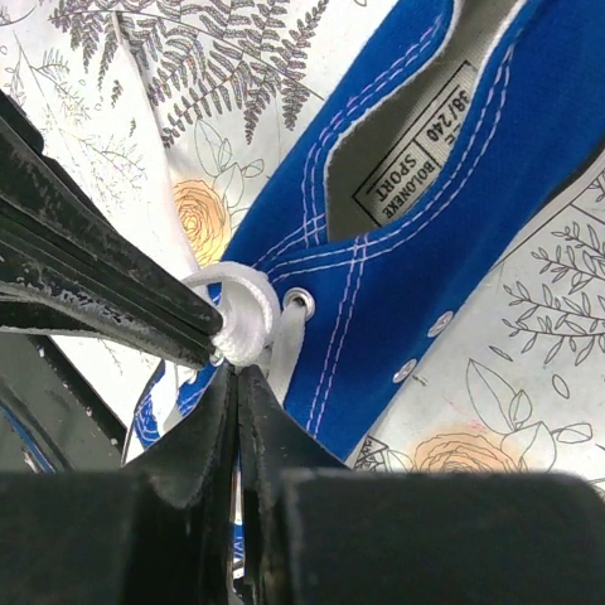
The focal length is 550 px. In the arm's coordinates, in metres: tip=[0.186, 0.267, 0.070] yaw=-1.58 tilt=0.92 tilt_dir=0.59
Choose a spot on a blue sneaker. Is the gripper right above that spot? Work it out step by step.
Blue sneaker: pixel (383, 198)
Spot straight below the gripper: (347, 334)
Error right in the picture ≈ 0.020 m
Error up in the picture ≈ 0.048 m
Picture right, in the arm's axes = (cos(yaw), sin(yaw)) = (cos(-1.58), sin(-1.58)) = (-0.009, -1.000)
Picture up, in the arm's axes = (-sin(yaw), cos(yaw)) = (1.000, -0.009)
Move = error right × picture right + error up × picture up = 0.020 × (-0.009, -1.000) + 0.048 × (1.000, -0.009) = (0.048, -0.020) m
Goal = tip + move = (0.186, 0.267) + (0.048, -0.020) = (0.234, 0.247) m
Distance to move = √(0.048² + (-0.020)²) = 0.052 m
Lined up (within 0.02 m)? 0.052 ≥ 0.02, so no
